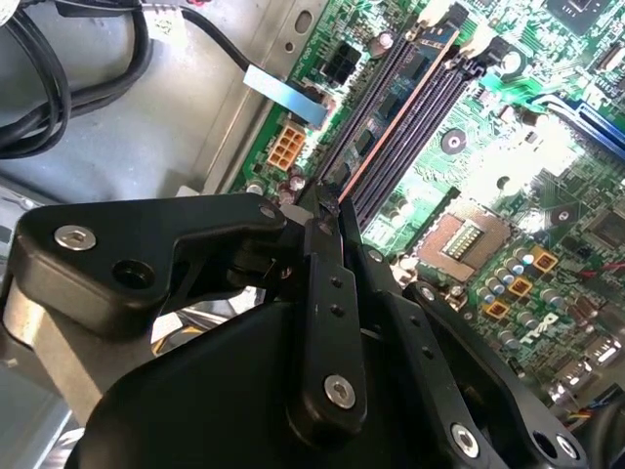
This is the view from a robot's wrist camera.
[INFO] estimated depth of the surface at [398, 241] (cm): 20.3
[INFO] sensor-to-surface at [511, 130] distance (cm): 17.9
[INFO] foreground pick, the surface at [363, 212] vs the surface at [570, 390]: surface at [363, 212]
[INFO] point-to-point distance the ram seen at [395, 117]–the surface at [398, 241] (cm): 6.9
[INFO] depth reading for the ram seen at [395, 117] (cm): 16.0
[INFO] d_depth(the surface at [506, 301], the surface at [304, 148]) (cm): 4.9
